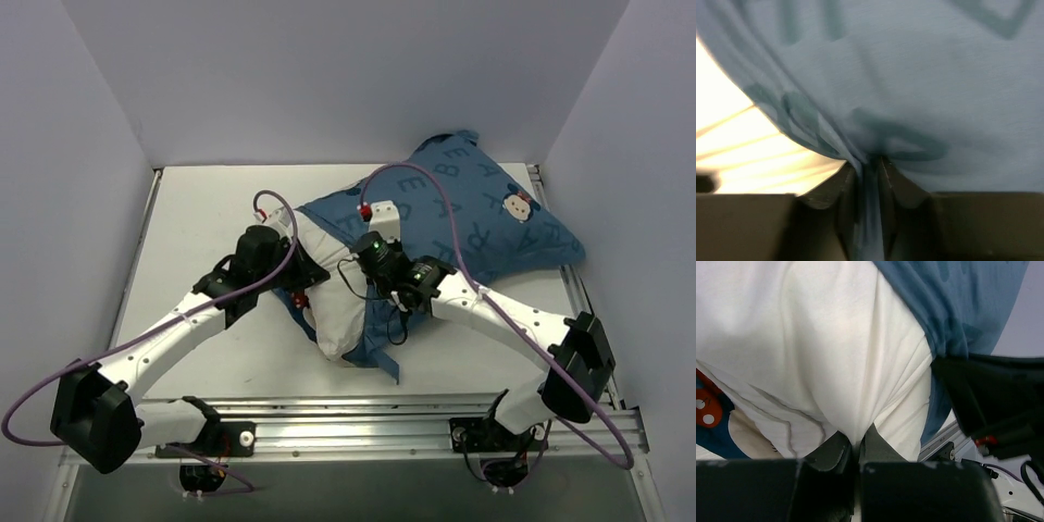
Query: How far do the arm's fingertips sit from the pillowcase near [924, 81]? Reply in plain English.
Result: The straight-line distance between the gripper tips and the pillowcase near [924, 81] is 6.4 cm.
